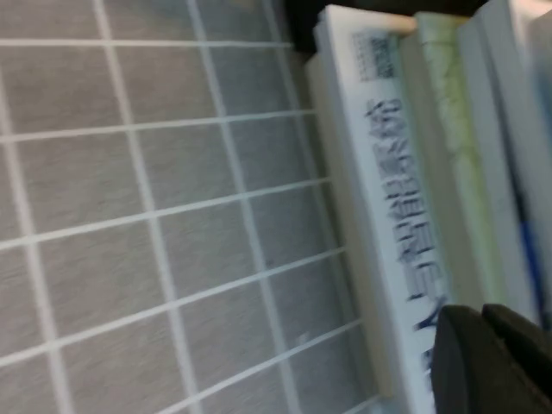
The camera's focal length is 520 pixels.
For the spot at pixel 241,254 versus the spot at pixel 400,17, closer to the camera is the spot at pixel 241,254.
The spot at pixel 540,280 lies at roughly 10.6in from the camera.
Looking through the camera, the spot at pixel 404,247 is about 11.0in away.
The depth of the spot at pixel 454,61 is 11.5in.
